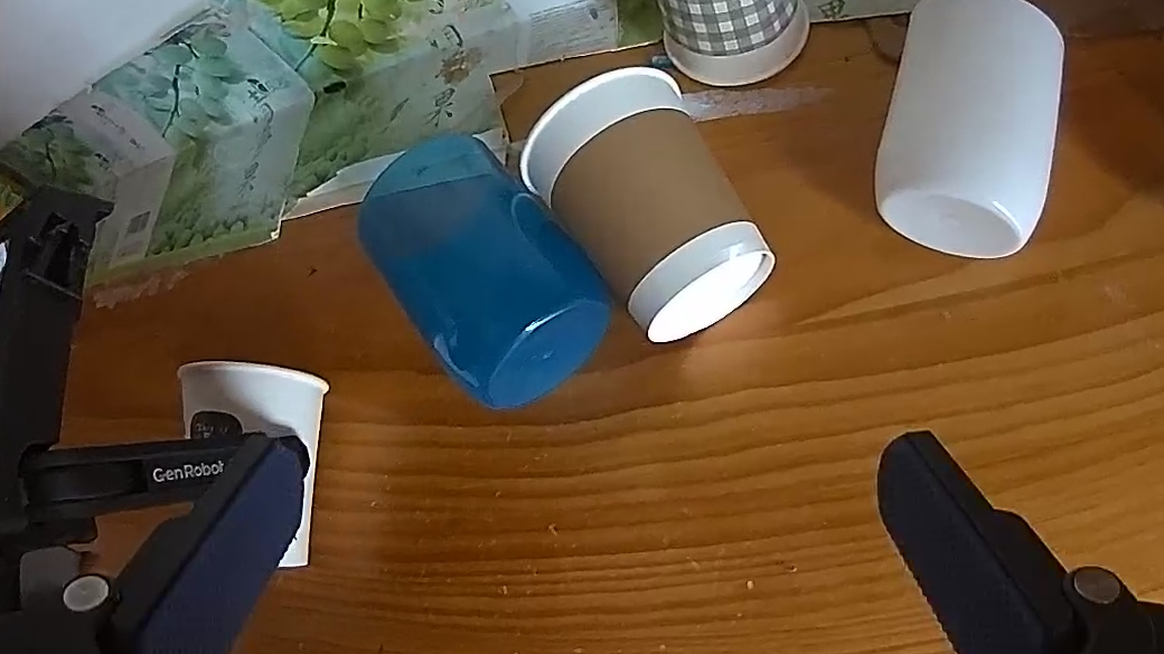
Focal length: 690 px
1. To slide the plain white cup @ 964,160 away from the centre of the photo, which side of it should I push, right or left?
left
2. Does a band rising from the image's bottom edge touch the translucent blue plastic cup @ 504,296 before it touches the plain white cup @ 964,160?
yes
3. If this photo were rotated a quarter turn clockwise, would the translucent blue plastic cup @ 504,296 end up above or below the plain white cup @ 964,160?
above
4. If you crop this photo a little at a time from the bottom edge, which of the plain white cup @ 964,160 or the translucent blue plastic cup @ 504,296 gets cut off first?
the translucent blue plastic cup
